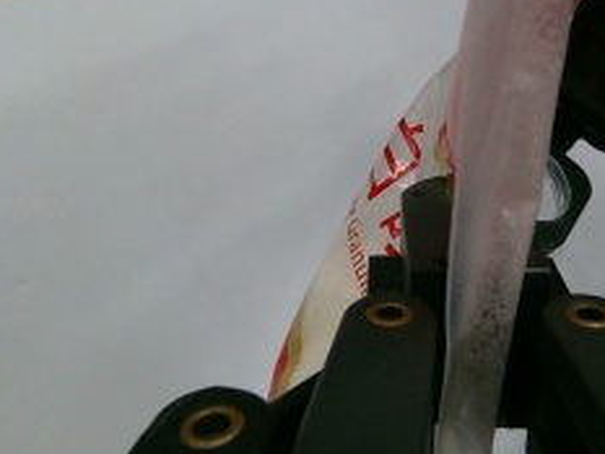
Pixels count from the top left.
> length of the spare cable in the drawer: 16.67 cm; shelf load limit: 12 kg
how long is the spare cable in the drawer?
the spare cable in the drawer is 16.67 cm long.
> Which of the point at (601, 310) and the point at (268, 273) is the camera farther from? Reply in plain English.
Between the point at (601, 310) and the point at (268, 273), the greater distance from the camera belongs to the point at (268, 273).
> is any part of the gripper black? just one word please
yes
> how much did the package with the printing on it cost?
i can't tell what it cost from the photo.
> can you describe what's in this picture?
black gripper parts with brass-coloured rings are in front of a pale package with red lettering, with a translucent pinkish strip running down the right side and a plain light grey background.
